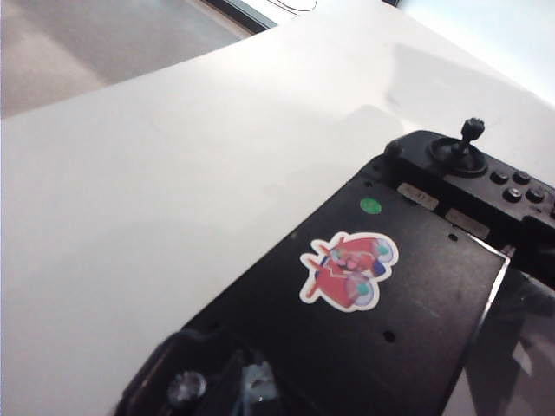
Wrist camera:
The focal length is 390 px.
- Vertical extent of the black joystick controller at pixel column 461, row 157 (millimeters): 60
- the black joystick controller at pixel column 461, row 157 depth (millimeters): 202
